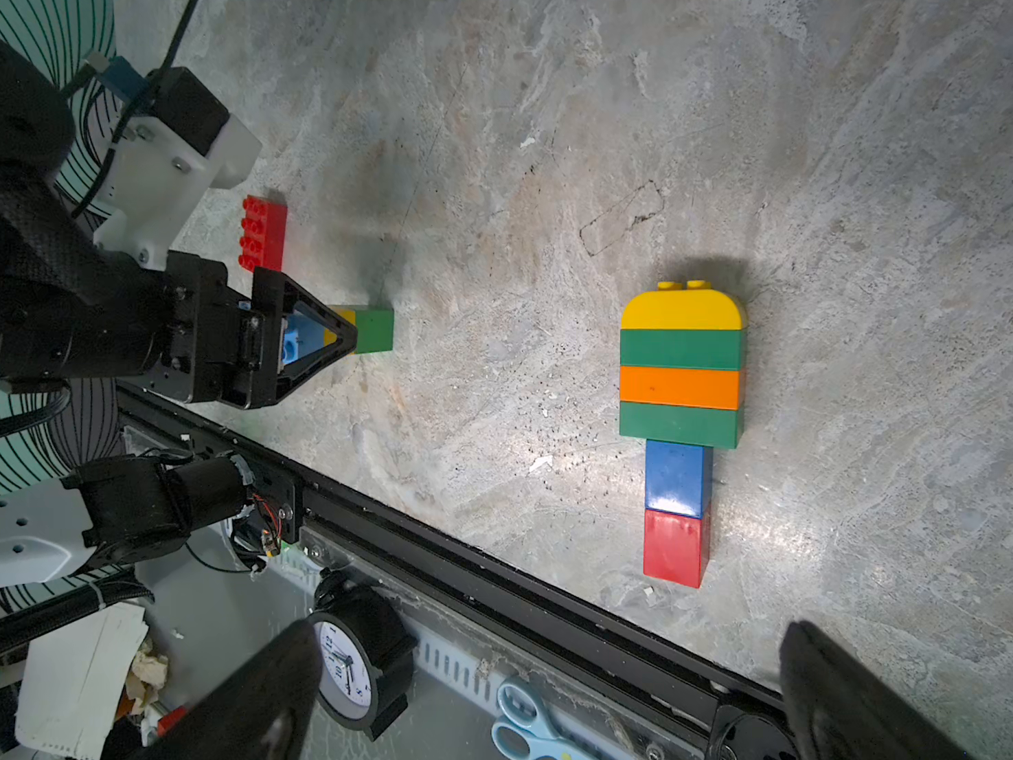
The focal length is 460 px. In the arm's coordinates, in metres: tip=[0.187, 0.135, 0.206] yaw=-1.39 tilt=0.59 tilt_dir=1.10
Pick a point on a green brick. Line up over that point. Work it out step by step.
Green brick: at (704, 427)
Spot straight below the gripper: (700, 452)
Error right in the picture ≈ 0.001 m
Error up in the picture ≈ 0.013 m
Picture right, in the arm's axes = (cos(yaw), sin(yaw)) = (cos(-1.39), sin(-1.39)) = (0.180, -0.984)
Picture up, in the arm's axes = (-sin(yaw), cos(yaw)) = (0.984, 0.180)
Move = error right × picture right + error up × picture up = 0.001 × (0.180, -0.984) + 0.013 × (0.984, 0.180) = (0.013, 0.001) m
Goal = tip + move = (0.187, 0.135) + (0.013, 0.001) = (0.200, 0.136) m
Length of the move = √(0.013² + 0.001²) = 0.013 m
Lined up before the move (within 0.02 m)? 0.013 < 0.02, so yes
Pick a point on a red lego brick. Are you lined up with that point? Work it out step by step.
Red lego brick: at (676, 541)
Spot straight below the gripper: (700, 452)
Error right in the picture ≈ -0.010 m
Error up in the picture ≈ -0.050 m
Picture right, in the arm's axes = (cos(yaw), sin(yaw)) = (cos(-1.39), sin(-1.39)) = (0.180, -0.984)
Picture up, in the arm's axes = (-sin(yaw), cos(yaw)) = (0.984, 0.180)
Move = error right × picture right + error up × picture up = -0.010 × (0.180, -0.984) + (-0.050) × (0.984, 0.180) = (-0.051, 0.001) m
Goal = tip + move = (0.187, 0.135) + (-0.051, 0.001) = (0.136, 0.136) m
Length of the move = √((-0.051)² + 0.001²) = 0.051 m
Lined up (within 0.02 m)? 0.051 ≥ 0.02, so no
